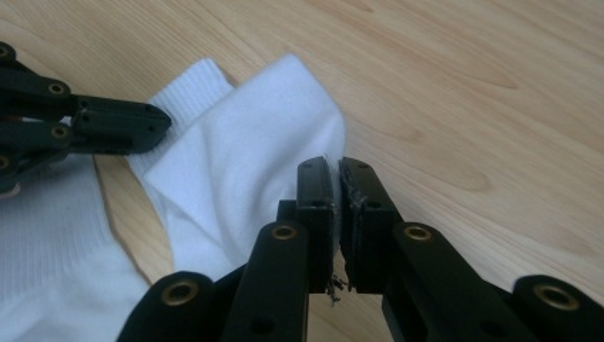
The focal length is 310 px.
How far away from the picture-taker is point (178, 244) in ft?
0.46

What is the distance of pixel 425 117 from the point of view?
17.3 centimetres

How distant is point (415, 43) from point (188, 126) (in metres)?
0.14

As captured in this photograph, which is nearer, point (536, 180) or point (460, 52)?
point (536, 180)

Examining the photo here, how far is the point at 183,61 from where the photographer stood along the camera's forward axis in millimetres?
194

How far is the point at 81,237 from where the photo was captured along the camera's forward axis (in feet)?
0.50

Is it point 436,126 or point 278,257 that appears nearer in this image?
point 278,257

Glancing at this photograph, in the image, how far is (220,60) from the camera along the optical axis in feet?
0.63

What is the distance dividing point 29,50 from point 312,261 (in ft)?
0.80

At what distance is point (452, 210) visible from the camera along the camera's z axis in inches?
6.04

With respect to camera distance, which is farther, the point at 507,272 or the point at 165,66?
the point at 165,66

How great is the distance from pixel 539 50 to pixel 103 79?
0.27 meters

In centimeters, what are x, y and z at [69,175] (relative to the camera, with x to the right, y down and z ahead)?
(-12.5, 0.3, 16.5)

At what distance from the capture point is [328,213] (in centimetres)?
7.7

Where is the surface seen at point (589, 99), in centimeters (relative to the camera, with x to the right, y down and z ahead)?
(16.1, -4.0, 17.2)

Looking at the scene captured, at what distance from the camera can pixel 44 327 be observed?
0.14m

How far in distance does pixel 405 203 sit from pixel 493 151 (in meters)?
0.06
